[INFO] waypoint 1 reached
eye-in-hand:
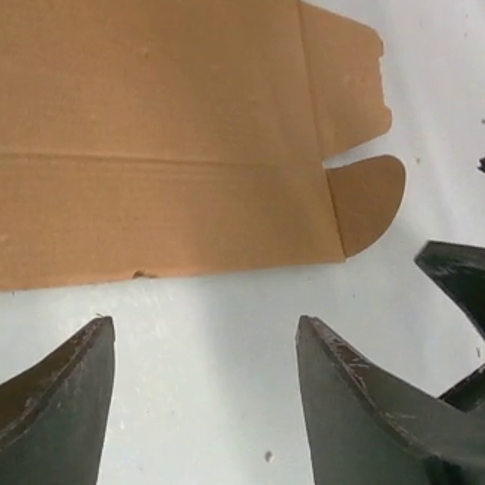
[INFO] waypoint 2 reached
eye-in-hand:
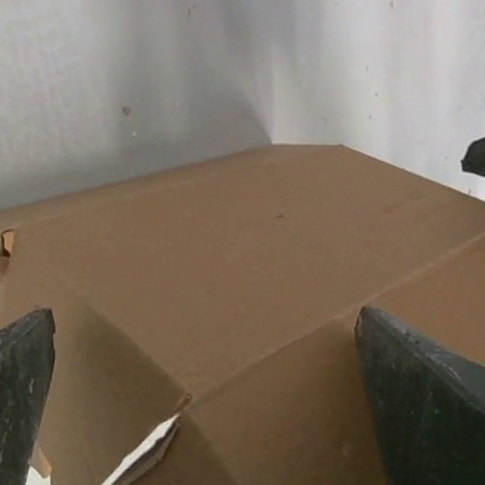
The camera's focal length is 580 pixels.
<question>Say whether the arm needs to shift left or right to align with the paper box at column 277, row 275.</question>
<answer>right</answer>
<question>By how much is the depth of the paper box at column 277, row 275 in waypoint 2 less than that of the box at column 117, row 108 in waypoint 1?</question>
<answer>5.3 centimetres</answer>
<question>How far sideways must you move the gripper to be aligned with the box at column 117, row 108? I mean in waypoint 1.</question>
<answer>3.3 centimetres to the left</answer>
